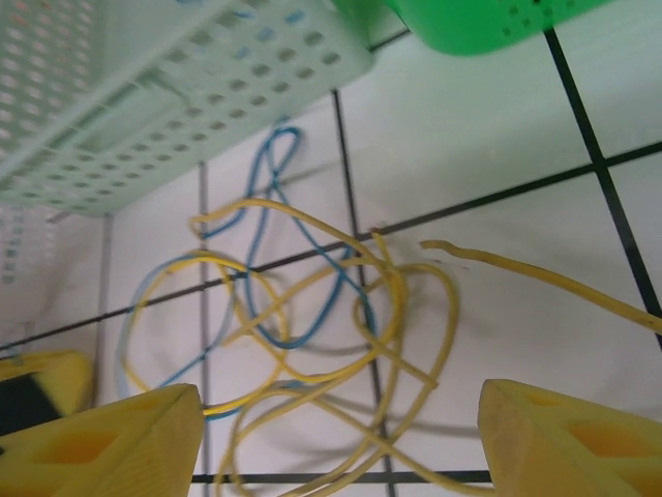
> If this photo were flipped left to right, which half would the part of the pale mint basket at pixel (122, 92) appear in, left or right?
right
> Would the green basket at pixel (453, 26) sit on the left once the photo is rotated through 180 degrees?
yes
